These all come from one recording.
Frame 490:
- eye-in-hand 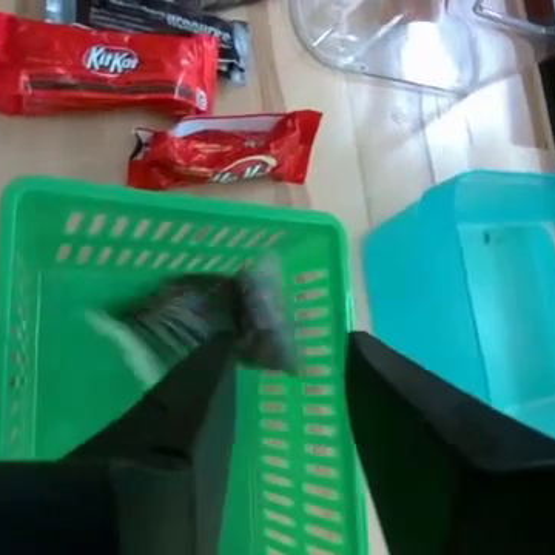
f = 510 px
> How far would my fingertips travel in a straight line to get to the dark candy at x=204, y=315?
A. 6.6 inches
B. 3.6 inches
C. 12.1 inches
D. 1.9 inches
B
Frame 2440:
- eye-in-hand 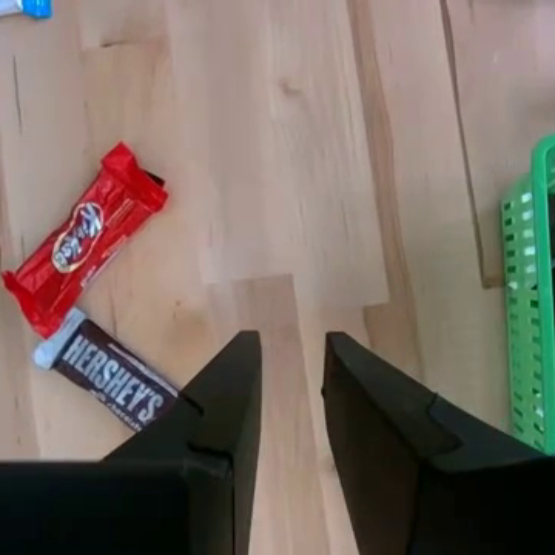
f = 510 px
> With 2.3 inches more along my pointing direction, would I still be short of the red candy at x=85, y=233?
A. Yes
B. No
A
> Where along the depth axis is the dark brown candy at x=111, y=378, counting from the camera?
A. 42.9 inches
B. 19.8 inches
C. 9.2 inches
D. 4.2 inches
C
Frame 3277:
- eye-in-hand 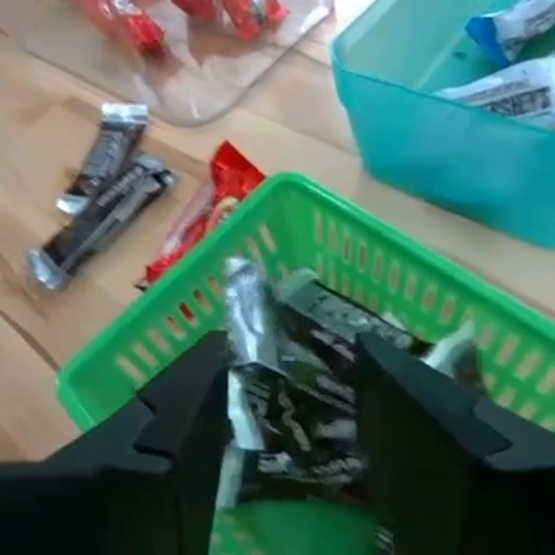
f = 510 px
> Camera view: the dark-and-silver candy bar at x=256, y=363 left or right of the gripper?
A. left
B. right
A
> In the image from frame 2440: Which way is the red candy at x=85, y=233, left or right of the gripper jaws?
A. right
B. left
B
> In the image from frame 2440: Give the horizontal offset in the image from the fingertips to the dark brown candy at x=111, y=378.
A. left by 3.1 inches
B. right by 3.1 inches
A
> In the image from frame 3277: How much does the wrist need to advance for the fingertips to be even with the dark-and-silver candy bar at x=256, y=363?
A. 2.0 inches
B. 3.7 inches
A
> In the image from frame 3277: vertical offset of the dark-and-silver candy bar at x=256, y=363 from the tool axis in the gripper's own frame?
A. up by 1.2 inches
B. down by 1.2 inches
B
